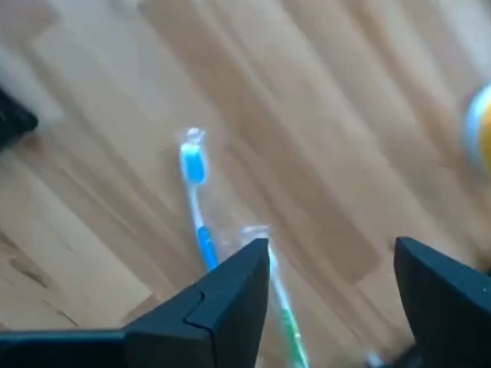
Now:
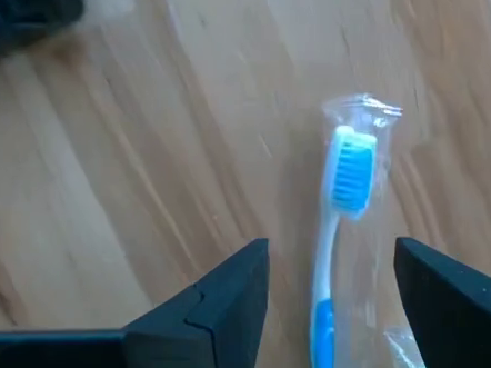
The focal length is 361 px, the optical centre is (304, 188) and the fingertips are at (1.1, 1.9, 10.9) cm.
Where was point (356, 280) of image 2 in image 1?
[214, 215]
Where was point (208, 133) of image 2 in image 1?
[121, 165]
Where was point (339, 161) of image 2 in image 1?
[186, 160]
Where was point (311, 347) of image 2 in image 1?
[199, 248]
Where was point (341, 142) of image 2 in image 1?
[185, 151]
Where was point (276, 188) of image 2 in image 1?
[163, 183]
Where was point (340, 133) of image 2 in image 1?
[183, 148]
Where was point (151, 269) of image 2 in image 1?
[116, 243]
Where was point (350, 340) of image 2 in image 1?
[221, 246]
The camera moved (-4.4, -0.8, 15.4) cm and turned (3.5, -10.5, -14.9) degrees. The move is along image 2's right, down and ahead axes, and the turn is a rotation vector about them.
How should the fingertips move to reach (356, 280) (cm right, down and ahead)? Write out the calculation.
Match in image 1: (214, 215)
Lens distortion: small
With the camera's turn undone = (214, 215) rotated by (-3.5, 10.5, 14.9) degrees = (274, 221)
Disparity in x = 274 - 356 = -82 px
Pixels from centre = 274 - 304 = -30 px
Depth = (focal length × move right - pixels from centre × move ahead) / disparity = (361 × (-4.4) - (-30) × 15.4) / (-82) = (-1588.4 - (-462)) / (-82) = -1126.4 / (-82) = 13.7 cm
Right of the camera = (x - centre x) × depth / focal length = (356 - 304) × 13.7 / 361 = 2.0 cm
Down from the camera = (y - centre y) × depth / focal length = (280 - 188) × 13.7 / 361 = 3.5 cm
From the fingertips = (right, down, depth) - fingertips = (2.0, 3.5, 13.7) - (1.1, 1.9, 10.9) = (0.9, 1.6, 2.8) cm
Between the fingers? no
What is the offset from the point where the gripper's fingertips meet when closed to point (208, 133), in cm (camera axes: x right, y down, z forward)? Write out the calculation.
Match in image 1: (121, 165)
Lens distortion: small
With the camera's turn undone = (121, 165) rotated by (-3.5, 10.5, 14.9) degrees = (206, 153)
Disparity in y = 153 - 133 = 20 px
Pixels from centre = 153 - 188 = -35 px
Depth = (focal length × move down - pixels from centre × move ahead) / disparity = (361 × (-0.8) - (-35) × 15.4) / 20 = (-288.8 - (-539)) / 20 = 250.2 / 20 = 12.5 cm
Right of the camera = (x - centre x) × depth / focal length = (208 - 304) × 12.5 / 361 = -3.3 cm
Down from the camera = (y - centre y) × depth / focal length = (133 - 188) × 12.5 / 361 = -1.9 cm
From the fingertips = (right, down, depth) - fingertips = (-3.3, -1.9, 12.5) - (1.1, 1.9, 10.9) = (-4.4, -3.8, 1.6) cm
Between the fingers? no
